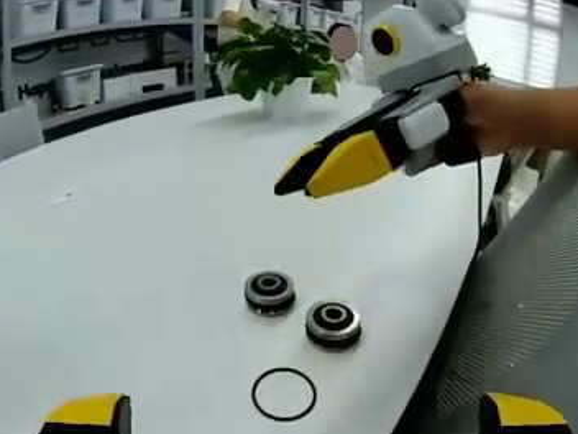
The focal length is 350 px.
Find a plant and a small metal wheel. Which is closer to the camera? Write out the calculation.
Plant: pixel (273, 55), depth ≈ 82.3 cm
Small metal wheel: pixel (332, 324), depth ≈ 25.4 cm
Comparison: 25.4 < 82.3
Closer to the camera: small metal wheel
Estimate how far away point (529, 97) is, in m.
0.239
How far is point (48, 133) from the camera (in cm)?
187.5
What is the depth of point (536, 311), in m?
0.221
